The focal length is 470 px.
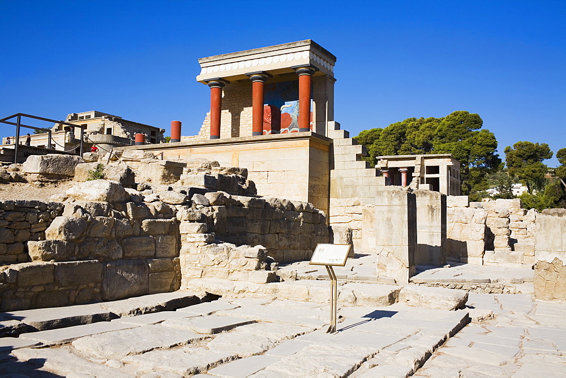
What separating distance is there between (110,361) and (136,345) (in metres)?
0.39

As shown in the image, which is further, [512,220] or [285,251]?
[512,220]

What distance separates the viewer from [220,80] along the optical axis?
1792 cm

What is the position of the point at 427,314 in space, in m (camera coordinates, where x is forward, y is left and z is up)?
(5.68, -1.72, -1.51)

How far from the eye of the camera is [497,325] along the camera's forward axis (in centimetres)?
565

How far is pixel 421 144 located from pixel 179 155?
33.4 m

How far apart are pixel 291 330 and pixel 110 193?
356 centimetres

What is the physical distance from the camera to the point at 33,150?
11516 millimetres

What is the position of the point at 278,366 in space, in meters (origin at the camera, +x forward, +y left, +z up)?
(3.61, 0.04, -1.35)

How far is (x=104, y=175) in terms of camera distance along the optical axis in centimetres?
864

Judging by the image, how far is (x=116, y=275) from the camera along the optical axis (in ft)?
21.0

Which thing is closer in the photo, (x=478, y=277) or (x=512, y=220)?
(x=478, y=277)

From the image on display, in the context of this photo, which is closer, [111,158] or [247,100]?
[111,158]

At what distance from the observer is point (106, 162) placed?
34.7 ft

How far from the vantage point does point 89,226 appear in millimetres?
6297

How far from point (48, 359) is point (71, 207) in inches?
115

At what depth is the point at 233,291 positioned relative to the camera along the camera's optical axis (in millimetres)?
6914

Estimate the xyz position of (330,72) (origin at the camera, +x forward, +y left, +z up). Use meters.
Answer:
(17.16, -1.71, 4.23)

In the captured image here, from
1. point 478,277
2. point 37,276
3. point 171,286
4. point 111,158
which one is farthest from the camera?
point 111,158

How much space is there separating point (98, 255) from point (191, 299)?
1381 millimetres

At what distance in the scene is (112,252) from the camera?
21.5ft

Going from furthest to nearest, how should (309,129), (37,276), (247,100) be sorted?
(247,100) → (309,129) → (37,276)

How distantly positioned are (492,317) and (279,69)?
1248cm
